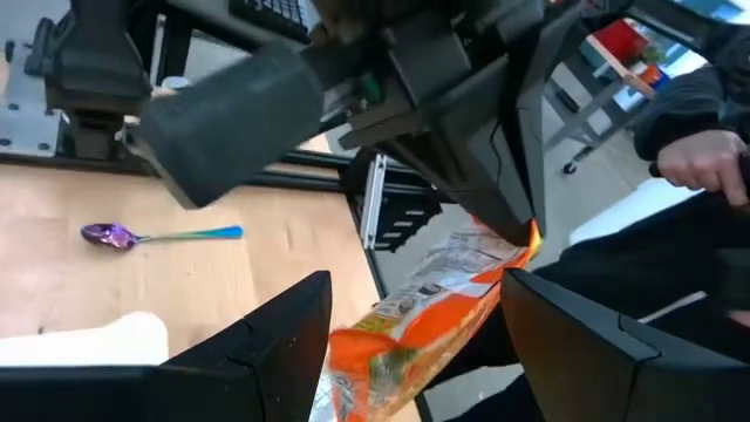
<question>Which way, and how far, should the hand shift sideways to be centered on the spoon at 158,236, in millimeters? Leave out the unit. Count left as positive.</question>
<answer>+272</answer>
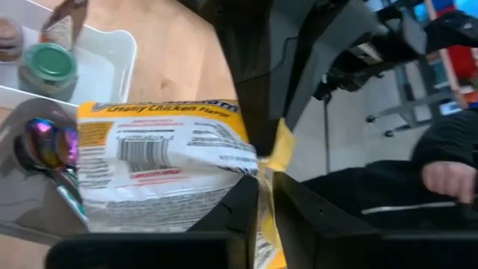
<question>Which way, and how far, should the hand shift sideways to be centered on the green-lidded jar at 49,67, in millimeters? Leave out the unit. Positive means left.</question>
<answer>+217</answer>
